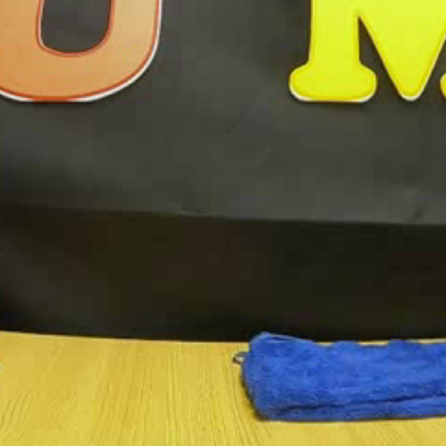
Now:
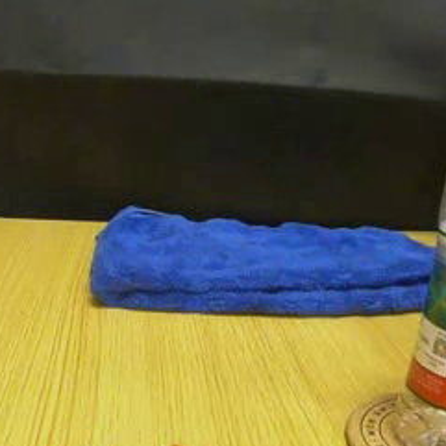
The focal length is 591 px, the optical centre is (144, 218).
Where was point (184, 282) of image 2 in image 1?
[331, 398]
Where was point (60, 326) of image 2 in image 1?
[240, 439]
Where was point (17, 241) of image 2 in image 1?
[165, 361]
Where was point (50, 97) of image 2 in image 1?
[188, 232]
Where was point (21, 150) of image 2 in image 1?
[159, 279]
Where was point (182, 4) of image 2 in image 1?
[300, 150]
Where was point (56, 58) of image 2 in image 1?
[193, 198]
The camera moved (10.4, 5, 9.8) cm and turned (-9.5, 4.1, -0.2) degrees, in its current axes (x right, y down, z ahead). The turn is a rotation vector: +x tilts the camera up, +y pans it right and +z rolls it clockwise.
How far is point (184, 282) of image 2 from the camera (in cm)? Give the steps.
Match in image 1: (331, 398)
Lens distortion: too large to triangulate
Estimated depth ≈ 43.9 cm
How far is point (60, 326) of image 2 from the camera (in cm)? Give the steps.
Match in image 1: (240, 439)
Lens distortion: too large to triangulate
Estimated depth ≈ 39.8 cm
